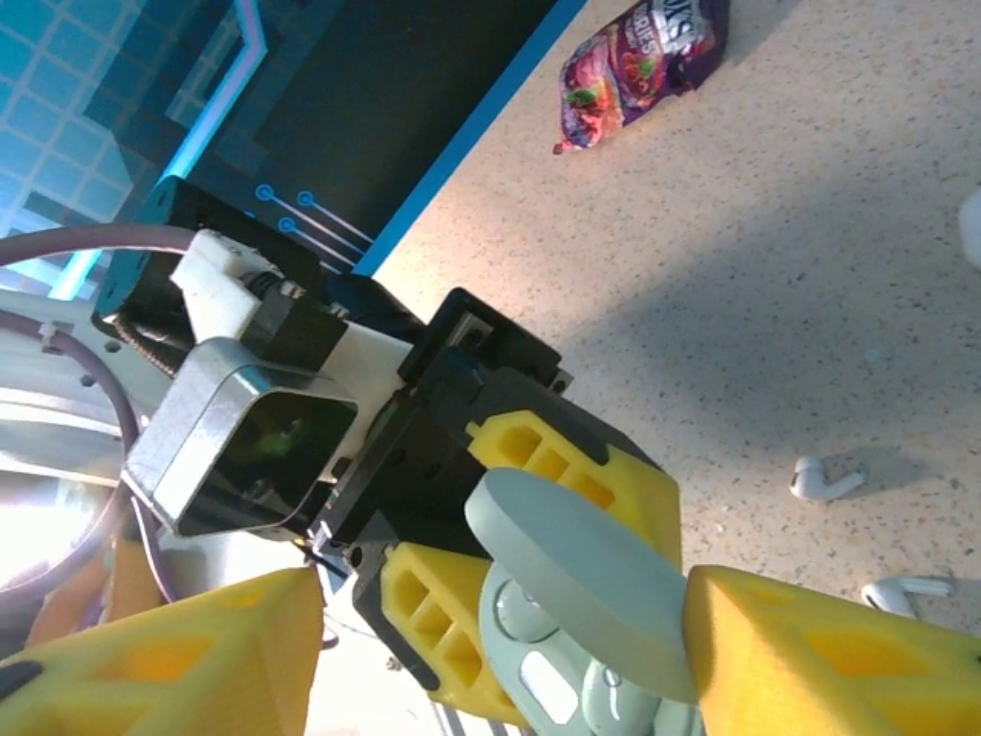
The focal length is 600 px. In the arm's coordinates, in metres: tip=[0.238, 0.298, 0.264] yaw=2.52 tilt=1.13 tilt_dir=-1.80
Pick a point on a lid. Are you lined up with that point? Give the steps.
Lid: at (590, 575)
Going straight down, the gripper lands at: (542, 605)
Offset right in the image ≈ 0.008 m
Offset up in the image ≈ 0.004 m
Image right, in the arm's axes = (cos(yaw), sin(yaw)) = (cos(2.52), sin(2.52)) = (-0.813, 0.582)
Image up, in the arm's axes = (-sin(yaw), cos(yaw)) = (-0.582, -0.813)
Move = offset right · image right + offset up · image up = 0.008 · (-0.813, 0.582) + 0.004 · (-0.582, -0.813) = (-0.009, 0.001) m
Goal = tip + move = (0.238, 0.298) + (-0.009, 0.001) = (0.229, 0.299) m
Distance to move = √((-0.009)² + 0.001²) = 0.009 m
Lined up (within 0.02 m)? 0.009 < 0.02, so yes
